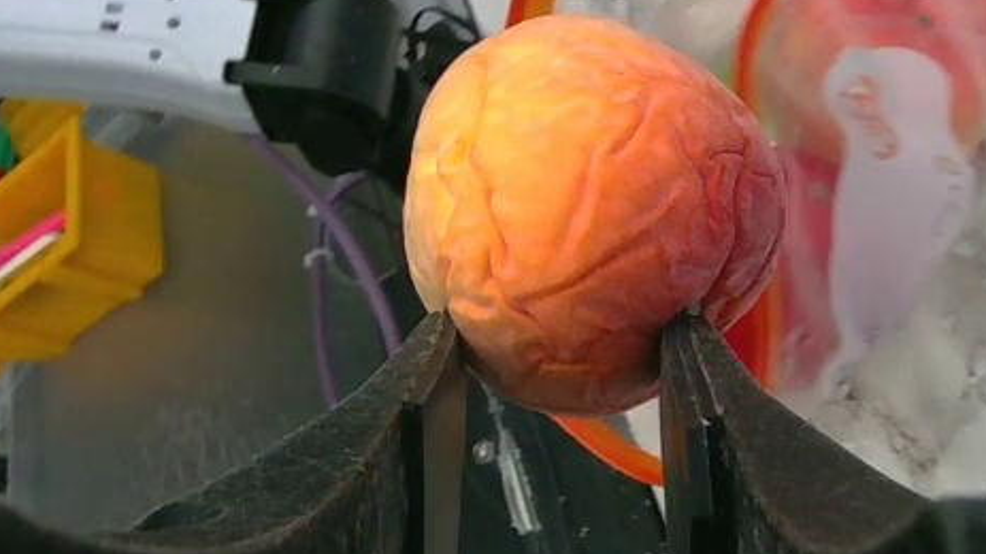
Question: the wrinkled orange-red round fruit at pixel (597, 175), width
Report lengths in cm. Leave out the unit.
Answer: 5.3

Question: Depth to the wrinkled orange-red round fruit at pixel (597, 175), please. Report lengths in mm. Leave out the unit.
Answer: 125

